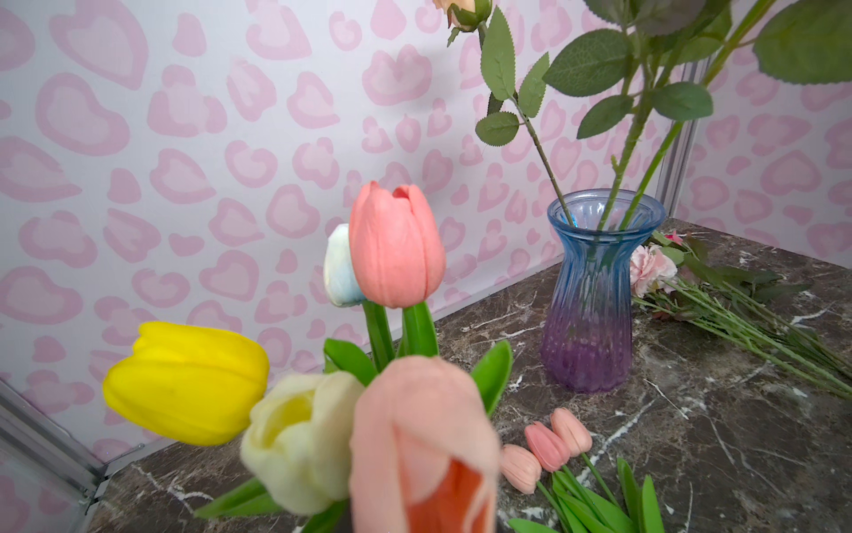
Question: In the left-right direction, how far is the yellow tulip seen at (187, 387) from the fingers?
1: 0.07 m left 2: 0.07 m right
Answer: 1

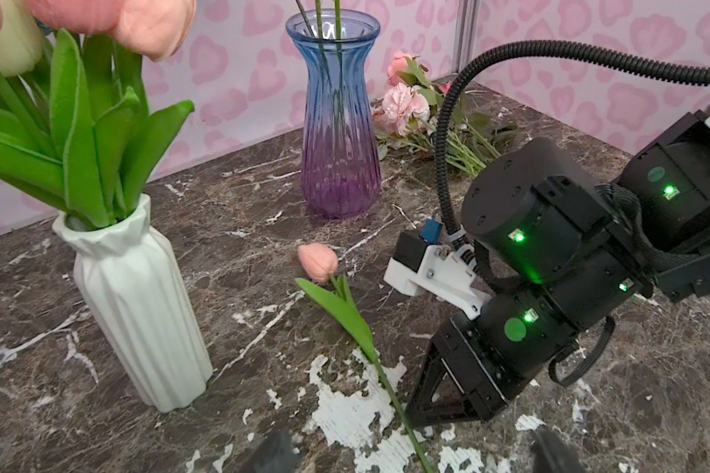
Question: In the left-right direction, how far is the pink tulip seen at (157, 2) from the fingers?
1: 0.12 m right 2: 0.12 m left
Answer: 2

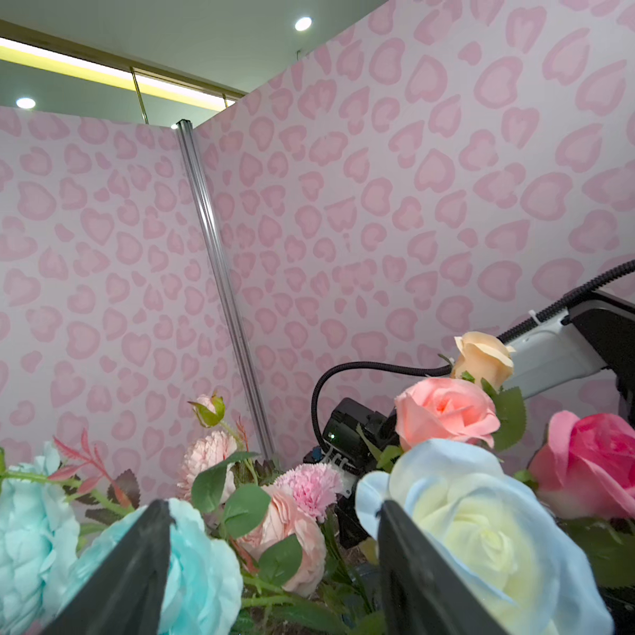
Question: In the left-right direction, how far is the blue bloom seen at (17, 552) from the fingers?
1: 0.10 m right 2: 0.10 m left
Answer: 2

